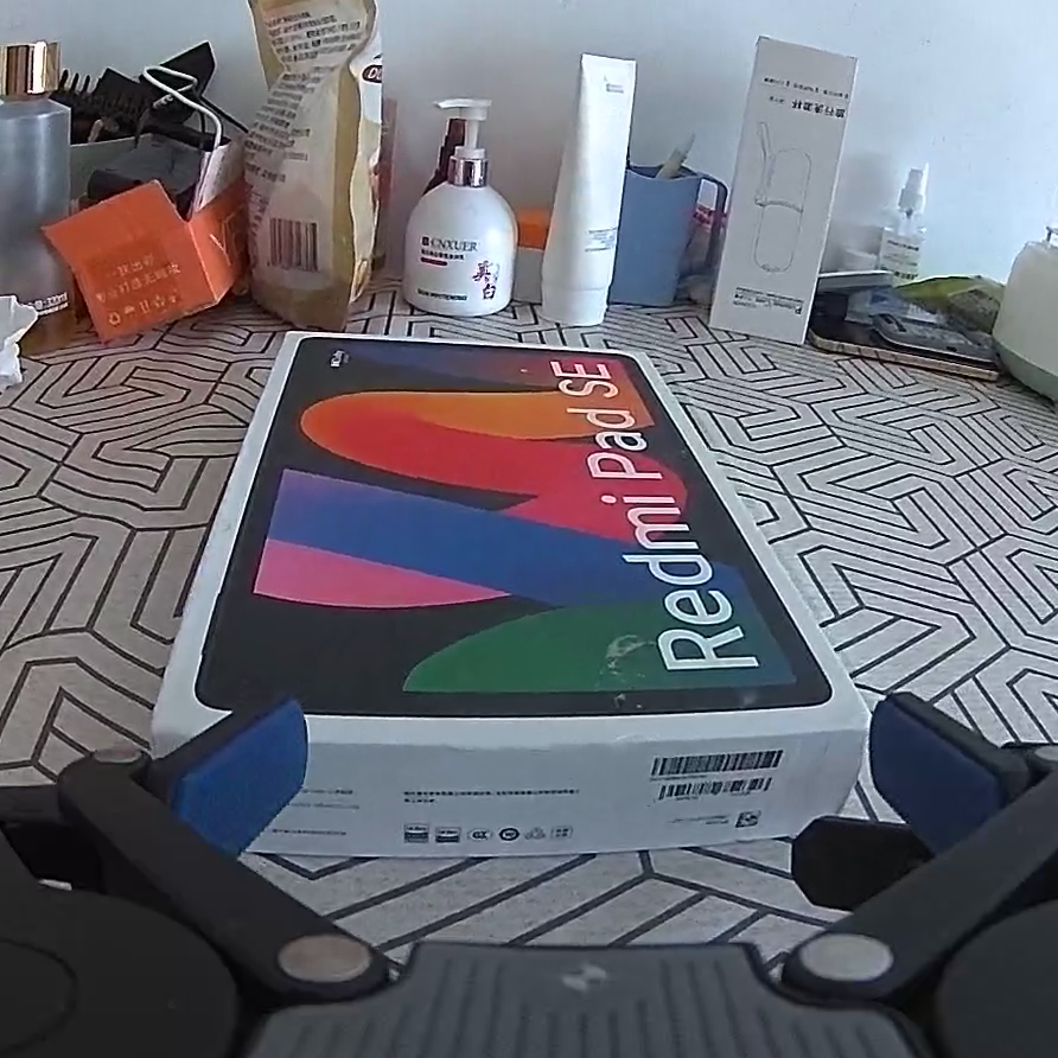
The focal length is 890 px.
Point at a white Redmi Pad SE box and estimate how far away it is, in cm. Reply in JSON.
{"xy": [504, 569], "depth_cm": 25.3}
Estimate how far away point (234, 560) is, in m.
0.24
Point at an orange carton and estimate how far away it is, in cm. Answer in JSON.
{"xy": [148, 261], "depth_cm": 45.2}
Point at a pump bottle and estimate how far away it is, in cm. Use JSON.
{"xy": [460, 237], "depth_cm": 55.6}
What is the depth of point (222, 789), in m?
0.10
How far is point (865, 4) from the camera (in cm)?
62.2
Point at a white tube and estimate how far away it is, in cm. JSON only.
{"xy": [593, 190], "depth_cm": 55.6}
